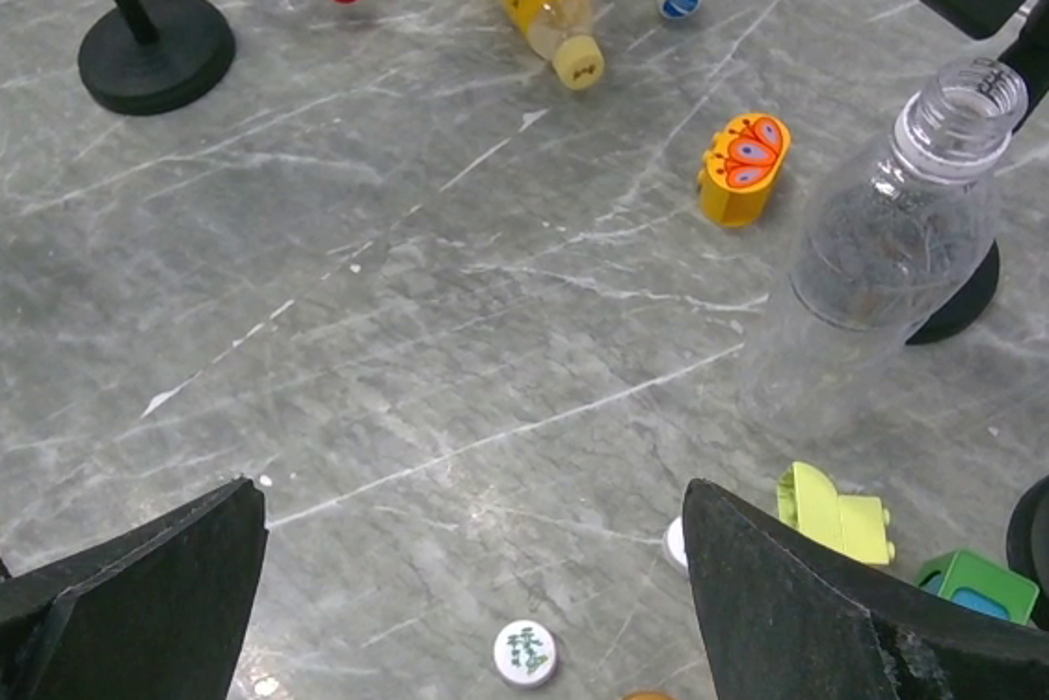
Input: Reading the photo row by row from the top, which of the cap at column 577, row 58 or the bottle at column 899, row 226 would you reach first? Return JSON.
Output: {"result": "the cap"}
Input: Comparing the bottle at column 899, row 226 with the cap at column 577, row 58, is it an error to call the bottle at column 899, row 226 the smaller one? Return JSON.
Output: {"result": "yes"}
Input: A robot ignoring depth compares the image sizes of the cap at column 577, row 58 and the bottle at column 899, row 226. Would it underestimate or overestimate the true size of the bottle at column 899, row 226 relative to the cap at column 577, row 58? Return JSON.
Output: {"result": "overestimate"}
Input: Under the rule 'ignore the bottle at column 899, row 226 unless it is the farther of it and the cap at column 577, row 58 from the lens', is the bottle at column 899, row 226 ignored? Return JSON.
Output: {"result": "yes"}
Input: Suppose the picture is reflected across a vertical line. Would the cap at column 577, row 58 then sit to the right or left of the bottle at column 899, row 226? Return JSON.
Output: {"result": "right"}
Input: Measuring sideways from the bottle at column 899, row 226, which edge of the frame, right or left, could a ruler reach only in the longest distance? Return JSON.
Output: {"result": "left"}
